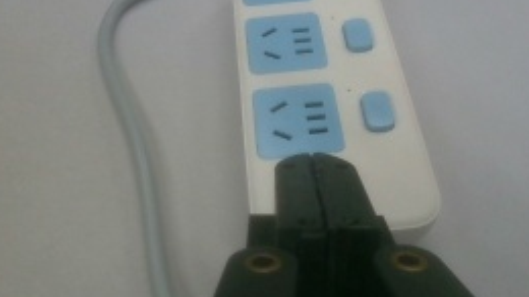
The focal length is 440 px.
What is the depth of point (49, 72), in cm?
23.3
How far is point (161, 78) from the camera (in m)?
0.228
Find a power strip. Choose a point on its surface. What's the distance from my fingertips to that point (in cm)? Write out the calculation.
Where the fingertips would meet: at (306, 194), depth ≈ 11.2 cm
Power strip: at (324, 94), depth ≈ 18.3 cm
Ahead = object depth - fingertip depth = 18.3 - 11.2 = 7.1 cm
Right of the fingertips ≈ 1.3 cm
Down from the fingertips ≈ -3.6 cm
Straight-line distance = √(ahead² + right² + down²) = √(7.1² + 1.3² + (-3.6)²) = 8.1 cm
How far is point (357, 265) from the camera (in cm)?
8.1
